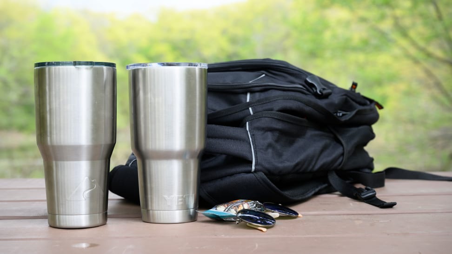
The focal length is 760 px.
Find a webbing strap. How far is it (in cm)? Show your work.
Pixel: (357, 192)
Edge pixels: (328, 178), (391, 207)
Size in pixels = √((391 − 328)² + (207 − 178)²) = 69 px
Actual size ≈ 10.7 cm
Depth = focal length × actual size ÷ size in pixels = 760 × 10.7 ÷ 69 = 117.9 cm
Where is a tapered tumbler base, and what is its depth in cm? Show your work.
Pixel: (77, 220)
Edge pixels: (48, 222), (106, 219)
Size in pixels = √((106 − 48)² + (222 − 219)²) = 58 px
Actual size ≈ 7.3 cm
Depth = focal length × actual size ÷ size in pixels = 760 × 7.3 ÷ 58 = 95.7 cm
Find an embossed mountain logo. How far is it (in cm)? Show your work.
Pixel: (86, 191)
Edge pixels: (66, 198), (98, 185)
Size in pixels = √((98 − 66)² + (198 − 185)²) = 35 px
Actual size ≈ 4.2 cm
Depth = focal length × actual size ÷ size in pixels = 760 × 4.2 ÷ 35 = 91.2 cm
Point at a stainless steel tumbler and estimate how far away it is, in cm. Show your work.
Pixel: (76, 138)
Edge pixels: (75, 61), (77, 227)
Size in pixels = √((77 − 75)² + (227 − 61)²) = 166 px
Actual size ≈ 20.5 cm
Depth = focal length × actual size ÷ size in pixels = 760 × 20.5 ÷ 166 = 93.9 cm
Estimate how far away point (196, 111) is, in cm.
96.8
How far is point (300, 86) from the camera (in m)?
1.22
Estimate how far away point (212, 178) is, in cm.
110.3
